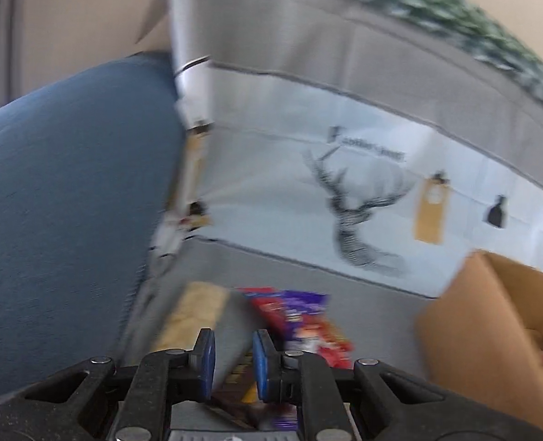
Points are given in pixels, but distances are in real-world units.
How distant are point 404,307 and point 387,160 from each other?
0.238m

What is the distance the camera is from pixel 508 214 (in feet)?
1.919

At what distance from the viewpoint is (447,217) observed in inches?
22.47

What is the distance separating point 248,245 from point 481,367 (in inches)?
12.15

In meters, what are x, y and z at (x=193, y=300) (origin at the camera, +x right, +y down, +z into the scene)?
(-0.070, 0.073, 0.298)

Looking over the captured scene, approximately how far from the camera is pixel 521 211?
0.586m

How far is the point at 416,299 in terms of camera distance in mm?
442

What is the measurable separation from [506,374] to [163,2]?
0.631 m

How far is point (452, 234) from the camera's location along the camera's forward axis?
1.883ft

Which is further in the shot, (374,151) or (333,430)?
(374,151)

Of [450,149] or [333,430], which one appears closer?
[333,430]

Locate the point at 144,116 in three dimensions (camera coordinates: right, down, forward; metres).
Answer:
(-0.123, -0.106, 0.312)

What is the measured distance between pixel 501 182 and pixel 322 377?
2.221ft

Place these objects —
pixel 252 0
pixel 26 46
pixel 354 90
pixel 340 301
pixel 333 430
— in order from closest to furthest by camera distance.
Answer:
pixel 333 430
pixel 340 301
pixel 252 0
pixel 354 90
pixel 26 46

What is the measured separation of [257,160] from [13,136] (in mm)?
366

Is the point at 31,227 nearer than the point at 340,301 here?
Yes

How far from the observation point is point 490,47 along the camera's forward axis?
48.1 centimetres

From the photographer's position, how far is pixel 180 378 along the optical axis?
0.088 m

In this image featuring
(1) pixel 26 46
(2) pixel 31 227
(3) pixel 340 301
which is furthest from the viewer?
(1) pixel 26 46

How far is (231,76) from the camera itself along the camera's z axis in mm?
474

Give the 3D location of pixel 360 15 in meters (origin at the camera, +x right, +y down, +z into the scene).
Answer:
(0.150, -0.330, 0.464)

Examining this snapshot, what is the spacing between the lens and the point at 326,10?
0.456 metres

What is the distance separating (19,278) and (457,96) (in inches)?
25.71
